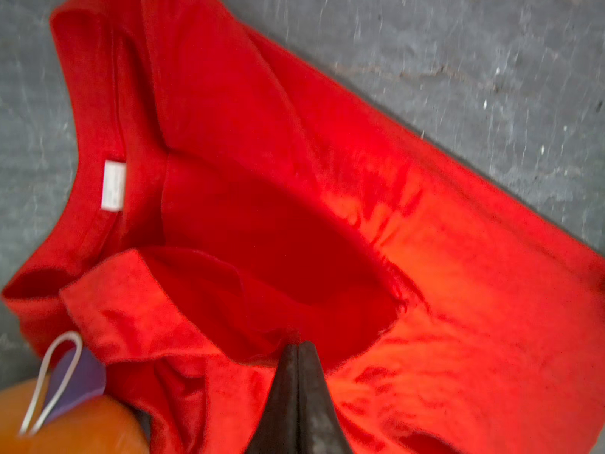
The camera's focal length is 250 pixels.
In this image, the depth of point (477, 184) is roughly 20.8cm.
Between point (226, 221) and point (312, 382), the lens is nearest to point (312, 382).
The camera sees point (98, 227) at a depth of 15.3cm.
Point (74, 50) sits 13.2cm from the camera.
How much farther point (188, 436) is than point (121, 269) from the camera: 3.9cm.
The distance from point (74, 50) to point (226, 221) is 11.9cm.
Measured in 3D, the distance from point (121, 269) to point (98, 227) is 3.1cm.
